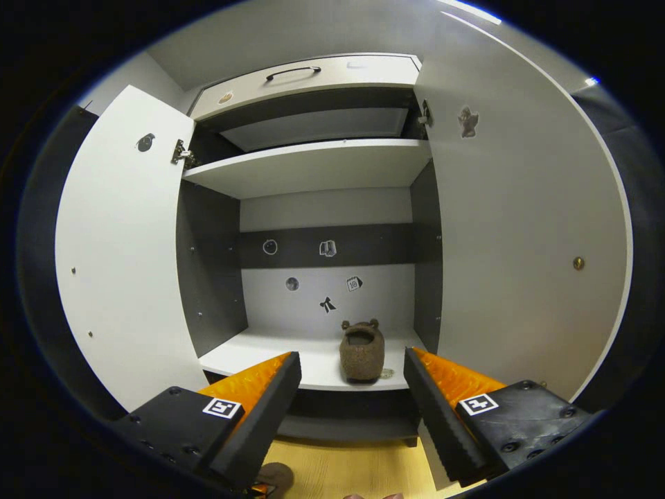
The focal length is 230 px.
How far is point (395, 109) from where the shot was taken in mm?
391

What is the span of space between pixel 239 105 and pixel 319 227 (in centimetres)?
40.6

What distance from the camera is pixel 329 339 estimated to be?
0.531 m

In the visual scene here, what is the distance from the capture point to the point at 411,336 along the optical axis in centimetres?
50.2

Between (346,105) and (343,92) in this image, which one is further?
(346,105)

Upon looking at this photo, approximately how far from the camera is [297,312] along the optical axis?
60.2 centimetres

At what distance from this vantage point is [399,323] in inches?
22.14

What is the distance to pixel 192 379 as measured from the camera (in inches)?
12.28

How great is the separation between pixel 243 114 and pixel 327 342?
2.092 feet

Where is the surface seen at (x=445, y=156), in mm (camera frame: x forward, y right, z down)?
(244, 147, -143)

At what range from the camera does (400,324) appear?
1.843 ft

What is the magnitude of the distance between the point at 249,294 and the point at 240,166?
1.395ft

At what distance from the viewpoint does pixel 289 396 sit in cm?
10.4

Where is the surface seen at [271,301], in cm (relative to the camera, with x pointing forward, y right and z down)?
(61.3, -17.8, 17.1)

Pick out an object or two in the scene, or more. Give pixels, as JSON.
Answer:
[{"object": "handle", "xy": [294, 70]}]

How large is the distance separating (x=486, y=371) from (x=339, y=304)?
460mm

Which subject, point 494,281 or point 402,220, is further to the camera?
point 402,220

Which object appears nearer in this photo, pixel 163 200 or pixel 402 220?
pixel 163 200
